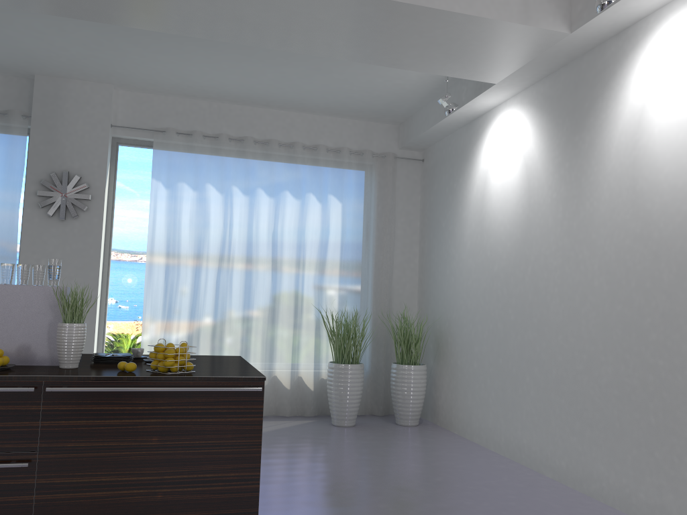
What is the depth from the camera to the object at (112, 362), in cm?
365.7
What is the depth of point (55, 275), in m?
3.399
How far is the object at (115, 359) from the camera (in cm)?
365.8
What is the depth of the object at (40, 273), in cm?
341.3
